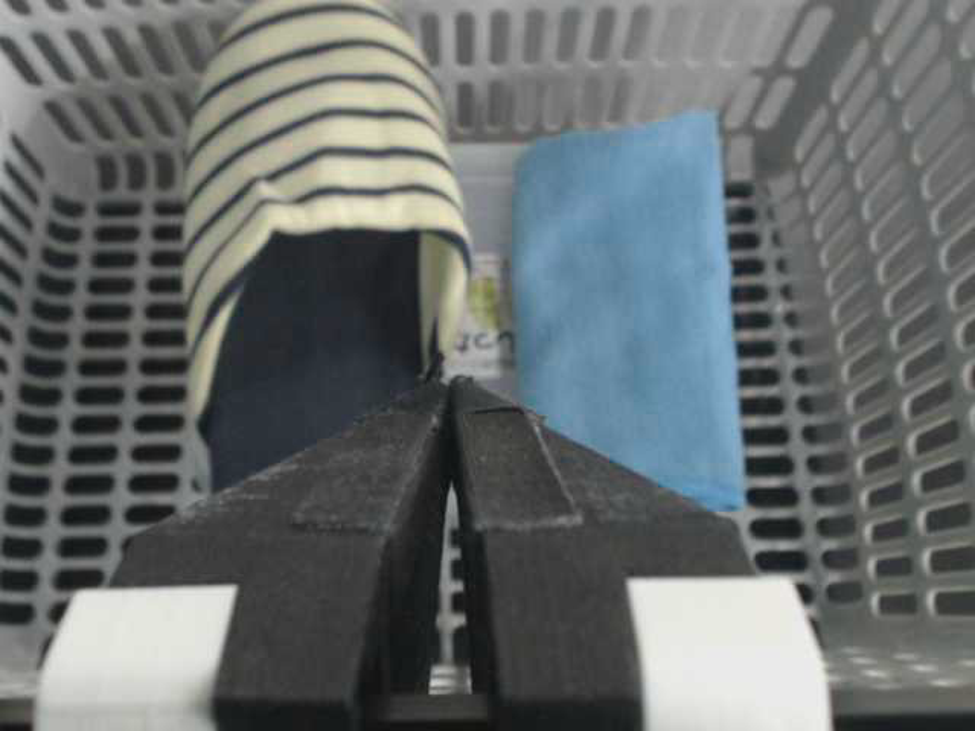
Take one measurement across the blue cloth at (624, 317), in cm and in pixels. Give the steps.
Real span ≈ 7.7 cm
Edge pixels: (516, 325), (730, 310)
Span in pixels = √((730 − 516)² + (325 − 310)²) = 215 px
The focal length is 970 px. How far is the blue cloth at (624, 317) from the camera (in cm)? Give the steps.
Distance = focal length × real span ÷ span in pixels = 970 × 7.7 ÷ 215 = 34.7 cm
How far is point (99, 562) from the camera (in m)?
0.404
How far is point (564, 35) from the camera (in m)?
0.426
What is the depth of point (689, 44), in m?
0.427
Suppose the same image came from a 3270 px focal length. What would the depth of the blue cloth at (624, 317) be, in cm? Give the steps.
Distance = focal length × real span ÷ span in pixels = 3270 × 7.7 ÷ 215 = 117.1 cm
